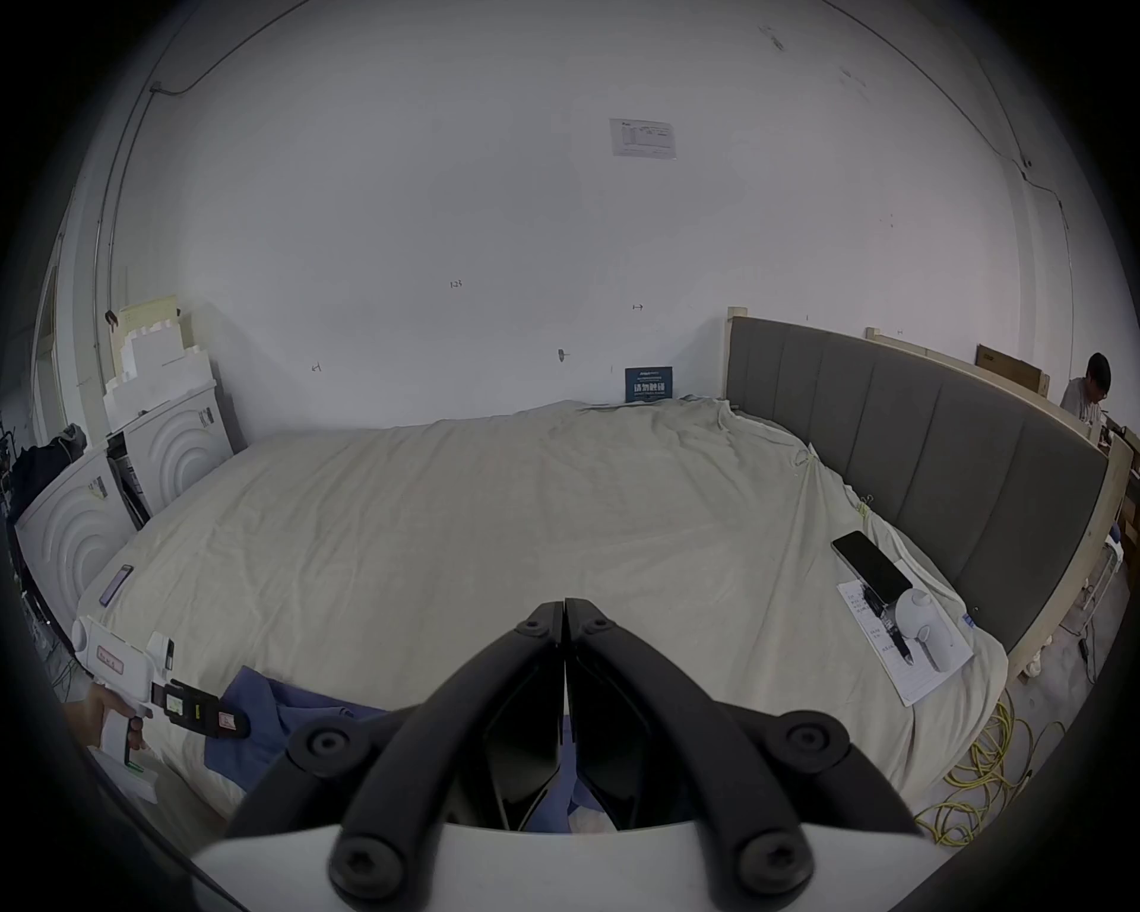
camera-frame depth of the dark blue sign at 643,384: 119cm
